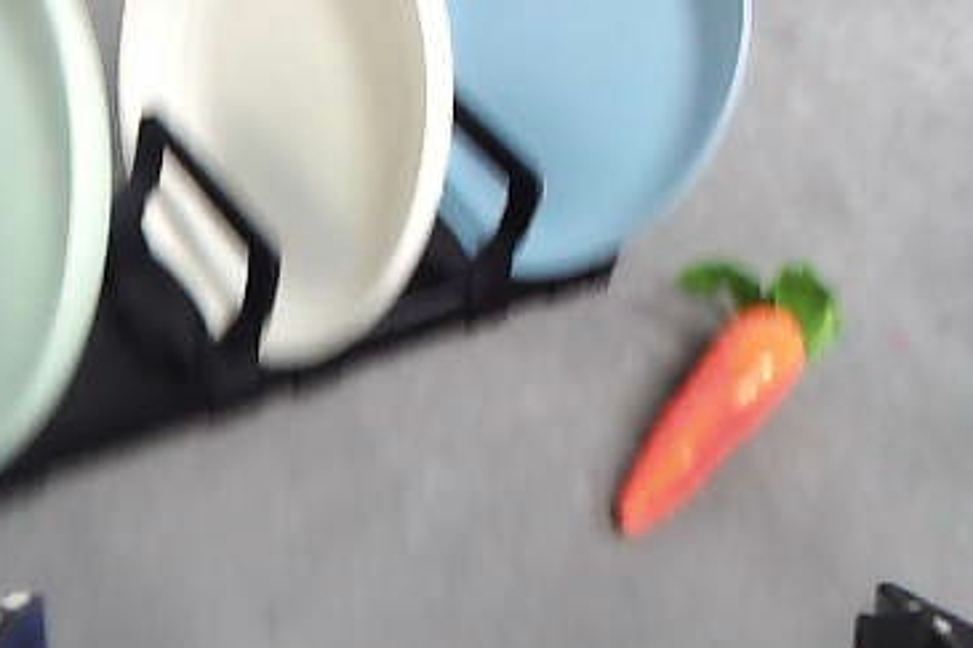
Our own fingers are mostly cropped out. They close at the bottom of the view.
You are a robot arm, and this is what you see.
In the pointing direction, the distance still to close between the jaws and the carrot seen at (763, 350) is 40.7 cm.
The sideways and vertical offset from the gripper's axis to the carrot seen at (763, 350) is 13.8 cm to the right and 10.6 cm down.
